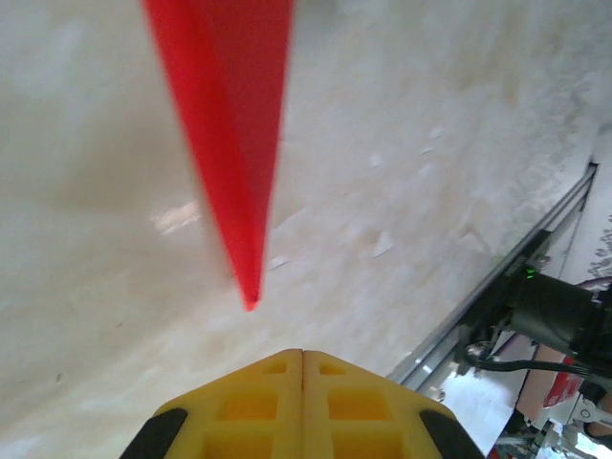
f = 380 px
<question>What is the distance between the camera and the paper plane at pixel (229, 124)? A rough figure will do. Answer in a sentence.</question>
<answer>The distance from the camera to the paper plane at pixel (229, 124) is 4 inches.</answer>
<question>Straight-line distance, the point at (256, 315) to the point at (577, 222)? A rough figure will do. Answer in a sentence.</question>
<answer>As the crow flies, the point at (256, 315) to the point at (577, 222) is 25 inches.</answer>
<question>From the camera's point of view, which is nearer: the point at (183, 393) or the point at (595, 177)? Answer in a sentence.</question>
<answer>Of the point at (595, 177) and the point at (183, 393), the one nearer the lens is the point at (183, 393).</answer>
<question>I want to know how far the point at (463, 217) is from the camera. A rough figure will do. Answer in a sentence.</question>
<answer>As far as I can tell, the point at (463, 217) is 9 inches from the camera.</answer>
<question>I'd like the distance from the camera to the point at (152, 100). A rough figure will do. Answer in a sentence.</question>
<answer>The point at (152, 100) has a depth from the camera of 3 inches.</answer>
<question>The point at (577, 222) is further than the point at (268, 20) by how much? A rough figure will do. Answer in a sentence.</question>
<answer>Measured from the camera, the point at (577, 222) sits behind the point at (268, 20) by 19 inches.</answer>
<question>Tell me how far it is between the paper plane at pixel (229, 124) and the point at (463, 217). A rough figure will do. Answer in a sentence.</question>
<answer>The distance of the paper plane at pixel (229, 124) from the point at (463, 217) is about 7 inches.</answer>
